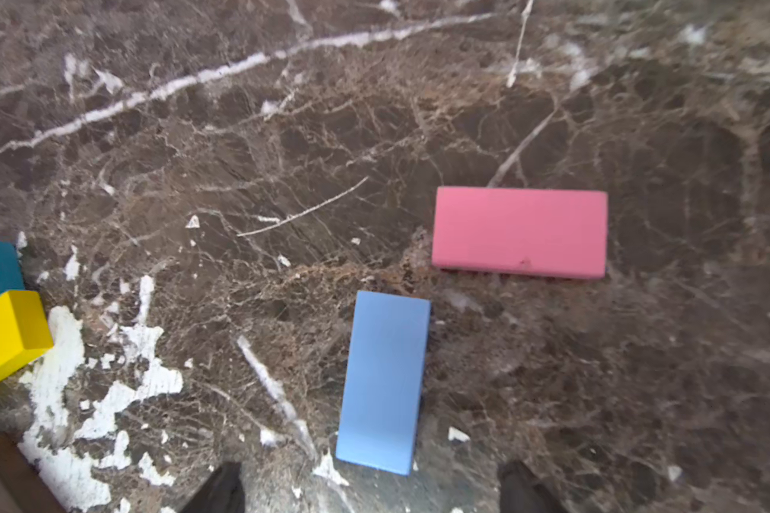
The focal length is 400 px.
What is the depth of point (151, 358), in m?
0.190
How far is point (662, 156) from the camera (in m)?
0.154
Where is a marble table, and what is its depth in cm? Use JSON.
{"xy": [173, 136], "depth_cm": 20.2}
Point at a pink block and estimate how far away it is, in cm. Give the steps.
Pixel: (520, 232)
Opposite edges: (433, 226), (607, 236)
Span in the image = √((607 − 433)² + (236 − 226)²) = 174 px
True span ≈ 6.1 cm
Distance = focal length × true span ÷ span in the image = 400 × 6.1 ÷ 174 = 14.0 cm
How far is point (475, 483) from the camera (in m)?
0.153
